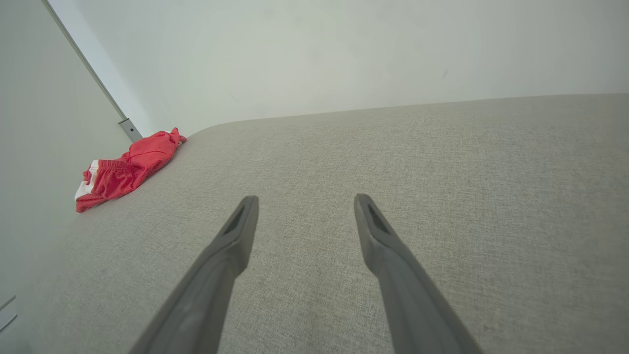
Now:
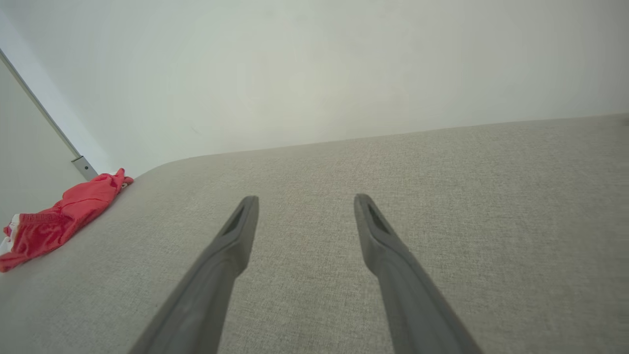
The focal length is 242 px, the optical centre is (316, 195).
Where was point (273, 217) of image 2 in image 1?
[338, 166]
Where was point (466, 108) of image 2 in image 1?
[516, 80]
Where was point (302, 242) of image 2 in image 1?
[370, 185]
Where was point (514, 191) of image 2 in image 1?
[570, 148]
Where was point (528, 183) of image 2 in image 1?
[583, 143]
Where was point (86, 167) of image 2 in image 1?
[132, 129]
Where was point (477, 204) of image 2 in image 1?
[535, 158]
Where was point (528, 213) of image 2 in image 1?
[583, 166]
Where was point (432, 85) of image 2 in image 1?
[484, 54]
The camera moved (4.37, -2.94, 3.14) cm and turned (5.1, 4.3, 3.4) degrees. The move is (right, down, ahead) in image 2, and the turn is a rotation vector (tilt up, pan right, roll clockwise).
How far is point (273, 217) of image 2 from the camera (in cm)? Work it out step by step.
Match in image 1: (338, 166)
Lens distortion: small
With the camera's turn undone = (338, 166) rotated by (-5.1, -4.3, -3.4) degrees = (319, 187)
Disparity in x = 319 - 273 = 46 px
Pixels from centre = 319 - 316 = 3 px
Depth = (focal length * move right - pixels from centre * move ahead) / disparity = (242 * 4.37 - 3 * 3.14) / 46 = (1057.54 - 9.42) / 46 = 1048.12 / 46 = 22.8 cm
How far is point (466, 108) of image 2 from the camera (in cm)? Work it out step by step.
Match in image 1: (516, 80)
Lens distortion: too large to triangulate
Estimated depth ~ 43.0 cm
